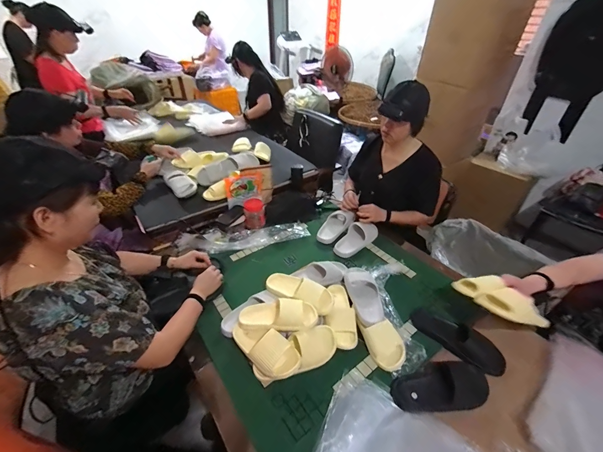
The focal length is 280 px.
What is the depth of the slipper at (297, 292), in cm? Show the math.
Edges: (267, 277), (332, 306)
Physical size parallel to the image plane ≈ 24.3 cm
Size in pixels = √((332 − 267)² + (306 − 277)²) = 71 px
Depth = focal length × physical size ÷ size in pixels = 280 × 24.3 ÷ 71 = 95.8 cm
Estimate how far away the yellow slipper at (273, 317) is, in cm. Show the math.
Edges: (239, 315), (318, 314)
Physical size parallel to the image plane ≈ 24.3 cm
Size in pixels = √((318 − 239)² + (315 − 314)²) = 79 px
Depth = focal length × physical size ÷ size in pixels = 280 × 24.3 ÷ 79 = 86.1 cm
